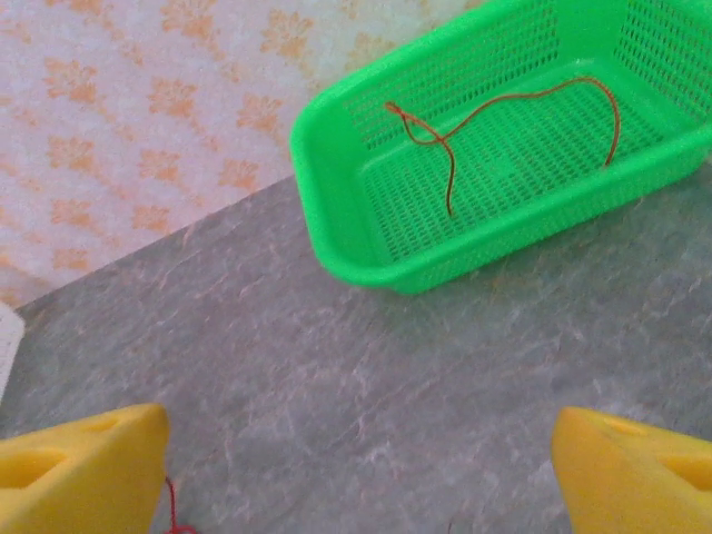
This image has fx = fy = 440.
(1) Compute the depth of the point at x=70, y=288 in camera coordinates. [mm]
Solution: I'd estimate 645 millimetres.
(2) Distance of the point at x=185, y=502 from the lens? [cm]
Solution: The camera is 40.1 centimetres from the point at x=185, y=502.
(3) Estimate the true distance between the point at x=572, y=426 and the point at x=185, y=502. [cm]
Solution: I get 42.2 centimetres.
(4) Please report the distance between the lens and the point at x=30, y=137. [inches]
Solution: Close to 18.6 inches.
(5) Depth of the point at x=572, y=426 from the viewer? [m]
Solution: 0.086 metres or so.
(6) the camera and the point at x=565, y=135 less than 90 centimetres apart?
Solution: yes
